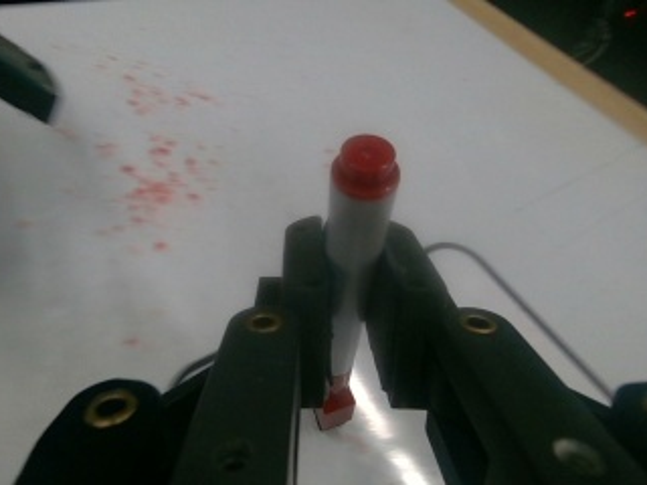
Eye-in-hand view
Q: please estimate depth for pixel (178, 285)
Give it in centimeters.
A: Approx. 18.1 cm
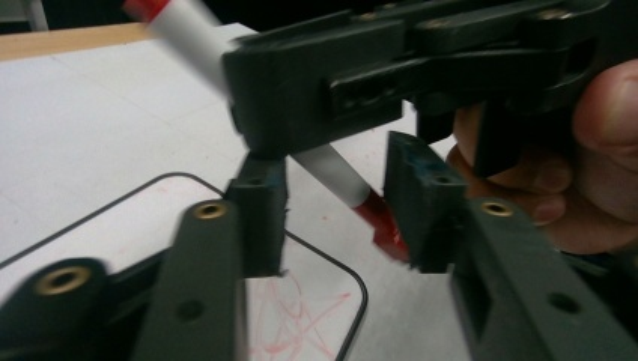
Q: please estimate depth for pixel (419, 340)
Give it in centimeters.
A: Approx. 18.4 cm
